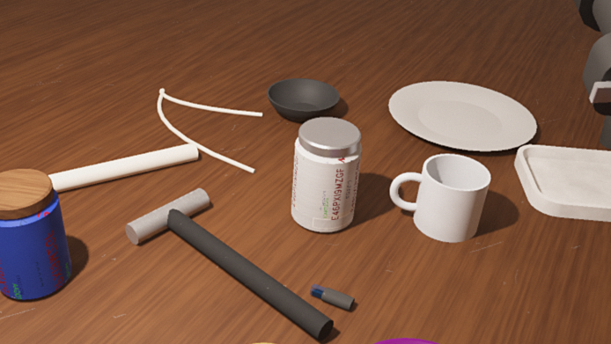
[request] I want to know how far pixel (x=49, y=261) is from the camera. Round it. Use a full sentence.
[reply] The z-distance from the camera to pixel (x=49, y=261) is 64 cm.
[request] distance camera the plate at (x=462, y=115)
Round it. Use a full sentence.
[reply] Measured from the camera, the plate at (x=462, y=115) is 106 cm away.
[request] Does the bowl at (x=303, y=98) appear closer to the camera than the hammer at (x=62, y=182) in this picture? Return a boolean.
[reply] False
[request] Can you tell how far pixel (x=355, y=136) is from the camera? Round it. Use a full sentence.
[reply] Pixel (x=355, y=136) has a depth from the camera of 73 cm.
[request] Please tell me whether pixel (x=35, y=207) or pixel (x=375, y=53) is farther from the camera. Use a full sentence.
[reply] Given pixel (x=35, y=207) and pixel (x=375, y=53), the farther one from the lens is pixel (x=375, y=53).
